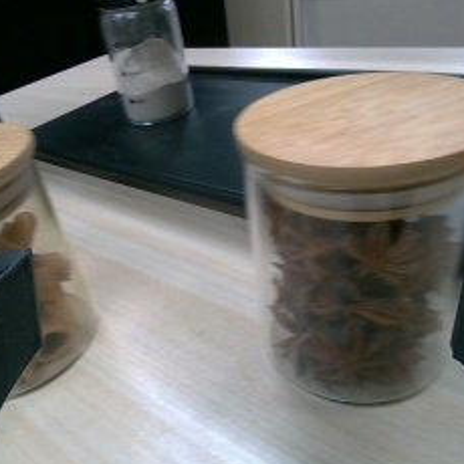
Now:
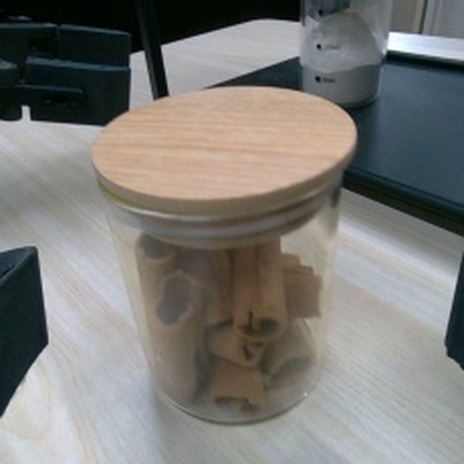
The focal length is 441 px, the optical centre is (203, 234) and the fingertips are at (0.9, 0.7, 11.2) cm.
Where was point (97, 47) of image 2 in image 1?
out of view
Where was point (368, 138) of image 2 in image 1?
[177, 146]
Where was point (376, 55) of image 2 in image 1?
[179, 73]
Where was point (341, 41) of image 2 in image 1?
[150, 65]
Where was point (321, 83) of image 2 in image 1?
[136, 105]
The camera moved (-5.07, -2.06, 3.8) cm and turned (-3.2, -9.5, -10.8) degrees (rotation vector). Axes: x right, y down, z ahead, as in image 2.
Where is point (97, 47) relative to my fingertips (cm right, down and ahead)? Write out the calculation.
Same point in image 1: out of view, so can't triangulate
Depth ≈ 23.9 cm
Right of the camera = (x - centre x) * depth / focal length = (97 - 203) * 23.9 / 441 = -5.7 cm
Down from the camera = (y - centre y) * depth / focal length = (47 - 234) * 23.9 / 441 = -10.1 cm
Offset = (right, down, depth) - fingertips = (-5.7, -10.1, 23.9) - (0.9, 0.7, 11.2) = (-6.6, -10.8, 12.7) cm
If I closed now, would that point be between the fingertips? no
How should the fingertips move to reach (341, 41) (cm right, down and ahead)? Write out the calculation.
Same point in image 1: (150, 65)
Lens distortion: small
Without the rotation = (150, 65) rotated by (3.2, 9.5, 10.8) degrees = (258, 36)
Parallax in x = 258 - 341 = -83 px
Pixels from centre = 258 - 203 = 55 px
Depth = (focal length * move right - pixels from centre * move ahead) / parallax = (441 * (-5.07) - 55 * 3.8) / (-83) = (-2235.87 - 209) / (-83) = -2444.87 / (-83) = 29.5 cm
Right of the camera ≈ 9.3 cm
Down from the camera ≈ -13.1 cm
Offset = (right, down, depth) - fingertips = (9.3, -13.1, 29.5) - (0.9, 0.7, 11.2) = (8.4, -13.8, 18.3) cm
If I closed now, would that point be between the fingertips? no
